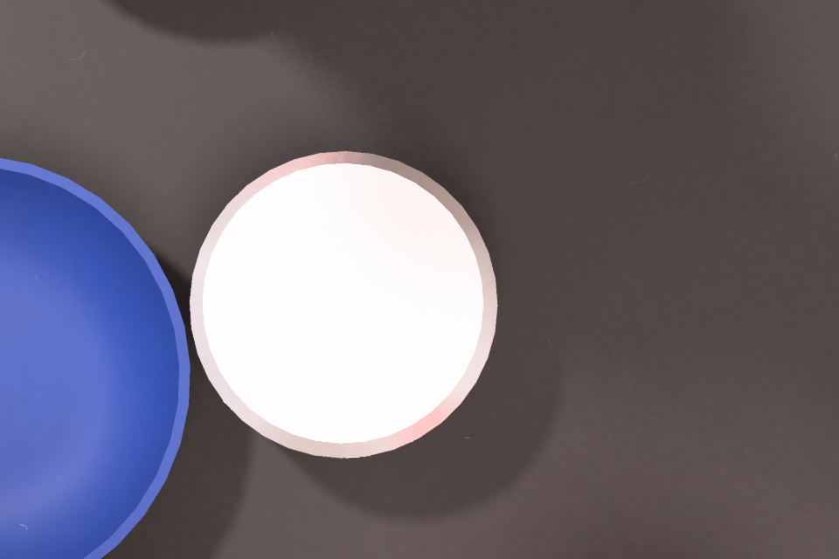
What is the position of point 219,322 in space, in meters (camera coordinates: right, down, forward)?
(-0.055, 0.012, 0.536)

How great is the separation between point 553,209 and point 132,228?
123mm

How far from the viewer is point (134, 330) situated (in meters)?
0.560

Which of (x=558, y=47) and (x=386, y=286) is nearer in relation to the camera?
(x=386, y=286)

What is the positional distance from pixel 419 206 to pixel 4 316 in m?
0.127

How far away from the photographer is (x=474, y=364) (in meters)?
0.536

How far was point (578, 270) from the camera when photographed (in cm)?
57.2

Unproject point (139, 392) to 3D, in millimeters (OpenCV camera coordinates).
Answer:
(-80, 32, 559)

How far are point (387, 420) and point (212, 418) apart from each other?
0.062 m

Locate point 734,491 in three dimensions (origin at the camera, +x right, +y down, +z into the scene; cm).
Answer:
(9.1, 6.1, 56.7)

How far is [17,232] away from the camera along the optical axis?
22.25 inches

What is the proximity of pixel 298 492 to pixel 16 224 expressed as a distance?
0.112m

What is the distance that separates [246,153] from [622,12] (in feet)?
0.389

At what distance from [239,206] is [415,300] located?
55mm

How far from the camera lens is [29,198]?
1.829ft

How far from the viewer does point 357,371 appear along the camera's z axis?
535mm

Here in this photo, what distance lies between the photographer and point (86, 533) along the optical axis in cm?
54.9

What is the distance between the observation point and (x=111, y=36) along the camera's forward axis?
1.900 feet

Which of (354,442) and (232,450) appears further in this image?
(232,450)

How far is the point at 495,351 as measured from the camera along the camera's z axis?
570mm
